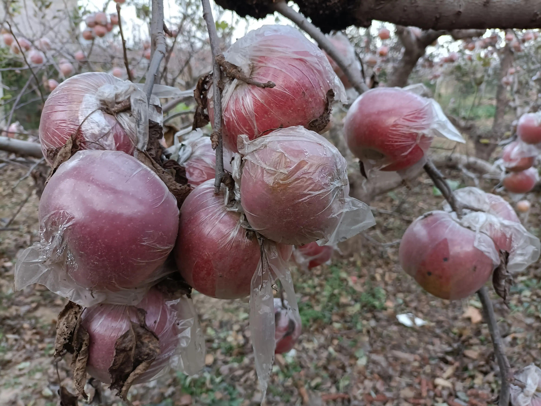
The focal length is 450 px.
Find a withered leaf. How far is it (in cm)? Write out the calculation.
Position in the image: (133, 355)
Edges: (118, 395), (145, 312)
Size in the image = sqrt((145 - 118)^2 + (395 - 312)^2) = 87 px
Real size ≈ 6.5 cm
Distance = focal length * real size / size in the image = 450 * 6.5 / 87 = 33.6 cm
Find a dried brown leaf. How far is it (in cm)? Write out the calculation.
Position in the image: (67, 328)
Edges: (59, 356), (73, 302)
Size in the image = sqrt((73 - 59)^2 + (356 - 302)^2) = 56 px
Real size ≈ 4.2 cm
Distance = focal length * real size / size in the image = 450 * 4.2 / 56 = 33.8 cm
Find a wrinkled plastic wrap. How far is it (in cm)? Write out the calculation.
Position in the image: (101, 231)
Edges: (52, 291), (150, 169)
Size in the image = sqrt((150 - 52)^2 + (291 - 169)^2) = 156 px
Real size ≈ 10.5 cm
Distance = focal length * real size / size in the image = 450 * 10.5 / 156 = 30.3 cm
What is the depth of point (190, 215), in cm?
33.8
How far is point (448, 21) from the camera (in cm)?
47.5
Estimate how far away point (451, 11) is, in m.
0.468
